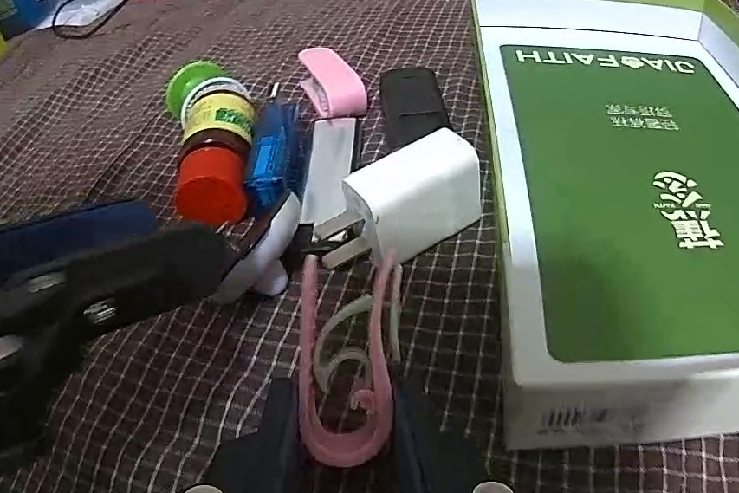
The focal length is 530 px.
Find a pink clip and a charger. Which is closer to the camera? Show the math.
Pink clip: pixel (335, 87), depth ≈ 22.2 cm
Charger: pixel (422, 193), depth ≈ 15.5 cm
Compare the depths: 15.5 < 22.2
Closer to the camera: charger
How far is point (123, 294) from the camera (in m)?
0.10
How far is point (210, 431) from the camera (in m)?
0.14
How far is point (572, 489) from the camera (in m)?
0.11
